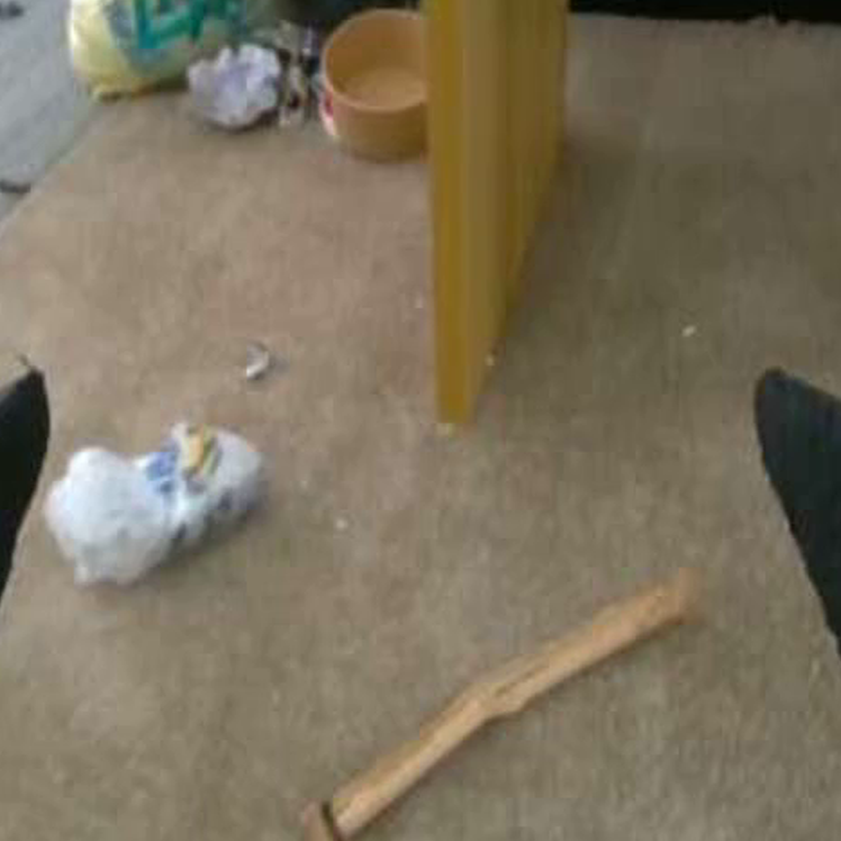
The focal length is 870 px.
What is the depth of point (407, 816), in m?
0.478
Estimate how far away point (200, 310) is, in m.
0.805
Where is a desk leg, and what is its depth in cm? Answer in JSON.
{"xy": [494, 87], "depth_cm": 62.1}
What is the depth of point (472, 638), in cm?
54.5
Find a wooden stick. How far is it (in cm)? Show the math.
Pixel: (494, 714)
Endpoints: (306, 839), (689, 576)
Apparent size = √((689 − 306)² + (839 − 576)²) = 465 px
Actual size ≈ 27.0 cm
Depth = focal length × actual size ÷ apparent size = 870 × 27.0 ÷ 465 = 50.5 cm
